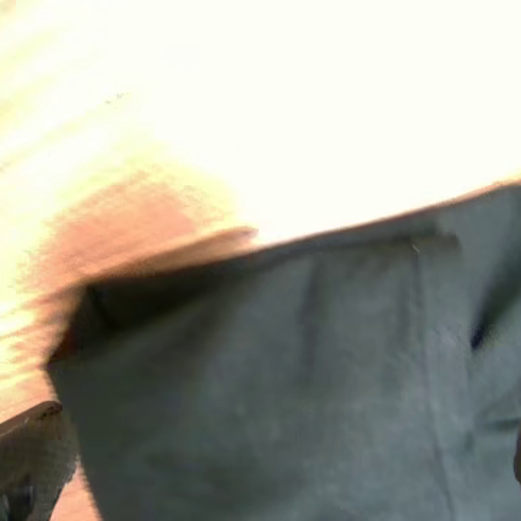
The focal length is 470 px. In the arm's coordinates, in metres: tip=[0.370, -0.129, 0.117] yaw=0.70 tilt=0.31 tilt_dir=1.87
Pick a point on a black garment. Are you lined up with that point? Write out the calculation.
Black garment: at (301, 381)
Spot straight below the gripper: (261, 297)
Offset right in the picture ≈ 0.017 m
Offset up in the picture ≈ -0.036 m
Picture right, in the arm's axes = (cos(yaw), sin(yaw)) = (cos(0.70), sin(0.70)) = (0.765, 0.644)
Picture up, in the arm's axes = (-sin(yaw), cos(yaw)) = (-0.644, 0.765)
Move = offset right × picture right + offset up × picture up = 0.017 × (0.765, 0.644) + (-0.036) × (-0.644, 0.765) = (0.036, -0.017) m
Target = tip + move = (0.370, -0.129) + (0.036, -0.017) = (0.406, -0.146) m
Distance to move = √(0.036² + (-0.017)²) = 0.040 m
Lined up (within 0.02 m)? 0.040 ≥ 0.02, so no
